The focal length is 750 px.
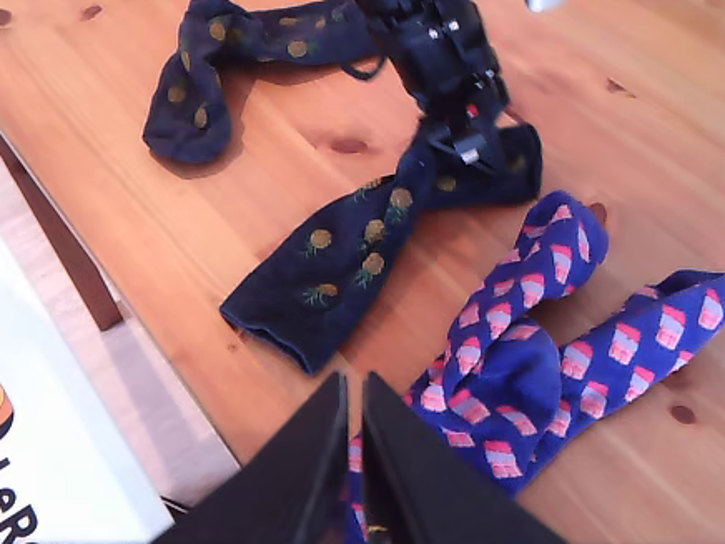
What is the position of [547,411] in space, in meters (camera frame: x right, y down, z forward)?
(0.103, 0.077, 0.424)

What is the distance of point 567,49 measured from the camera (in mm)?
637

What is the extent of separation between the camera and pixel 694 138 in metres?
0.58

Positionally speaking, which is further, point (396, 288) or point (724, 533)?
point (396, 288)

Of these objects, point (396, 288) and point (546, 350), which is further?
point (396, 288)

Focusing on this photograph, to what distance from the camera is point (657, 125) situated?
58.6 centimetres

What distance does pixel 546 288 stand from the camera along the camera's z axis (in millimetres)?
435

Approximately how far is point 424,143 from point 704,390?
0.23 m

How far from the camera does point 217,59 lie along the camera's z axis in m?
0.60

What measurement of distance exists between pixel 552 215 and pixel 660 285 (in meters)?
0.09

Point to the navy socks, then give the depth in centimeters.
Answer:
(233, 54), 60.6 centimeters

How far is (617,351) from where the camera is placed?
43.6 cm

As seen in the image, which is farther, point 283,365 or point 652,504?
point 283,365

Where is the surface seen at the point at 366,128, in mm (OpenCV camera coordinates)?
(3, -112, 585)

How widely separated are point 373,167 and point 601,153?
0.17 metres

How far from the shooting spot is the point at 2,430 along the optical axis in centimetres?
42.5

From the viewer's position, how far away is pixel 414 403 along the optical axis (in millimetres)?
410

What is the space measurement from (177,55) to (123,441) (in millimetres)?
316
